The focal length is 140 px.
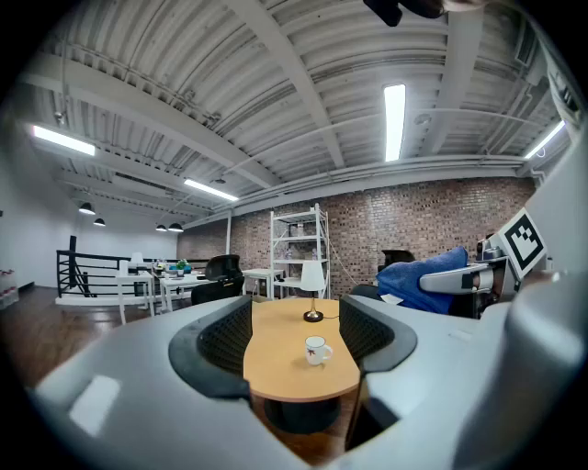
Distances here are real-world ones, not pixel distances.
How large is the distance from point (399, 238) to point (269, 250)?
2815mm

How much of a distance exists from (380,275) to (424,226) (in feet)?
9.35

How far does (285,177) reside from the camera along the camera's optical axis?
10.576ft

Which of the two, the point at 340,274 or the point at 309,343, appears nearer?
the point at 309,343

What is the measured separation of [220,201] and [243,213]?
77.2cm

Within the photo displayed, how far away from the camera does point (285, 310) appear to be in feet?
3.09

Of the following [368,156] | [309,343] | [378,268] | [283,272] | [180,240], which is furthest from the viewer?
[180,240]

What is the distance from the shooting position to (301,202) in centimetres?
316.8

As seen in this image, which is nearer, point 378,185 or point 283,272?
point 378,185

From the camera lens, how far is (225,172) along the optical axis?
215.8 cm

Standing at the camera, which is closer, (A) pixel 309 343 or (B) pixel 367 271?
(A) pixel 309 343

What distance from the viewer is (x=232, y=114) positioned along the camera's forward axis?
1.43m

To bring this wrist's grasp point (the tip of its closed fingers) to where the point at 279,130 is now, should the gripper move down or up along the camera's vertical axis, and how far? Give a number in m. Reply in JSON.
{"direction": "up", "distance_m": 1.563}

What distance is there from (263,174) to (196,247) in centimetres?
421.6

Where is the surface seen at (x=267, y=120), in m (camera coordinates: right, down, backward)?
(-0.386, -1.534, -1.612)

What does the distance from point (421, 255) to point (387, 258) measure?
1693 mm

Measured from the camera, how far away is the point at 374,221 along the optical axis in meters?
2.42

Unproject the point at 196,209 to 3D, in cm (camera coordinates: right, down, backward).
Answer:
(-333.6, -70.4, -405.2)

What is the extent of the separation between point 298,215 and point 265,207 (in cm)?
143.7

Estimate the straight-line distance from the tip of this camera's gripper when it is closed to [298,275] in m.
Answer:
2.95

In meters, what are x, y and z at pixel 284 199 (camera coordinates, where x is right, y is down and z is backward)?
(-0.274, -0.762, -3.333)

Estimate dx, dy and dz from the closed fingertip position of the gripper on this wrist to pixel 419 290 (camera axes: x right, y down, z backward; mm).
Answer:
(166, 31, -38)

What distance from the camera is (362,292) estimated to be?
4.249 ft

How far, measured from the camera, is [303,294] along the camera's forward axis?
109.52 inches

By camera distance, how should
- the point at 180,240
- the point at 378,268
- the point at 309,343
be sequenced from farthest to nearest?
the point at 180,240 → the point at 378,268 → the point at 309,343

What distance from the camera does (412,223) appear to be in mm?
2098

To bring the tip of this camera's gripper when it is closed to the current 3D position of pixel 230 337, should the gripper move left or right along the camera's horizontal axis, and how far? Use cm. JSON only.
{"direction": "left", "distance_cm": 5.3}
